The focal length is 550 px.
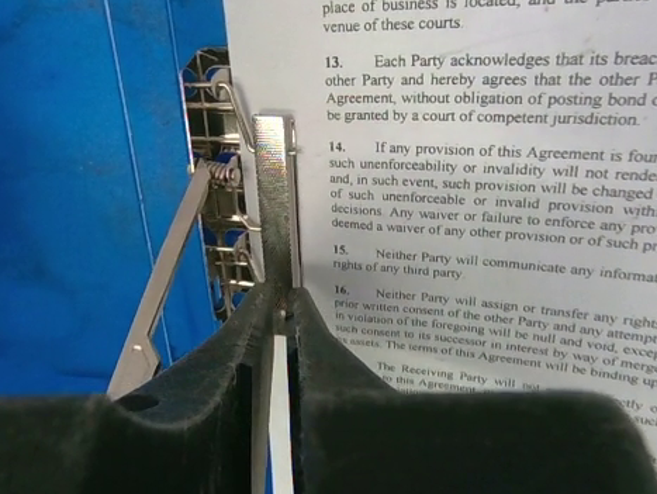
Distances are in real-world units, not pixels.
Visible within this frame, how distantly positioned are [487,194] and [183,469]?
0.353 ft

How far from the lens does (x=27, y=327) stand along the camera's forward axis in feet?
0.65

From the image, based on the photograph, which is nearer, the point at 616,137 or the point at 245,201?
the point at 616,137

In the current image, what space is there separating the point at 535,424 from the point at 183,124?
13.9cm

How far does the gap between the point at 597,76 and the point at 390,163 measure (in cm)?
5.1

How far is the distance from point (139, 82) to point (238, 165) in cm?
3.6

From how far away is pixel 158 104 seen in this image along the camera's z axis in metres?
0.15

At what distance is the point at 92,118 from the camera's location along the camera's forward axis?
0.515 feet

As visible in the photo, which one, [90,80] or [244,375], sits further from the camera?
[90,80]

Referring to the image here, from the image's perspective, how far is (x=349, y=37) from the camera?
0.433 feet

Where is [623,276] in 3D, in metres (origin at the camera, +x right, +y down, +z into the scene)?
(0.076, 0.007, 0.144)

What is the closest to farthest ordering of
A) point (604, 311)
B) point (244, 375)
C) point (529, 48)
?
point (244, 375) < point (529, 48) < point (604, 311)

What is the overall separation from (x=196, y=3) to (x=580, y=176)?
0.10 metres

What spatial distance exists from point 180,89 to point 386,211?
65 mm

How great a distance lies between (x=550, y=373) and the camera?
6.29 inches

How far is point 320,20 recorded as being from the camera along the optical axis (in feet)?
0.43

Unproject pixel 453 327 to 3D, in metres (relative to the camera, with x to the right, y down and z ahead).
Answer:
(0.036, 0.023, 0.160)

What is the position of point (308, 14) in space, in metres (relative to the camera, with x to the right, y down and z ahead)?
(-0.005, -0.057, 0.133)

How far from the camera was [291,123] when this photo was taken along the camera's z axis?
0.474 ft

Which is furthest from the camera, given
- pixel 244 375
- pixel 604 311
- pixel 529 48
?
pixel 604 311

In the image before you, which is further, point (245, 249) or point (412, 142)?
point (245, 249)

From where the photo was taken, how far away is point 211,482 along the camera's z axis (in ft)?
0.24

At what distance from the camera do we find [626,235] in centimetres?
13.9
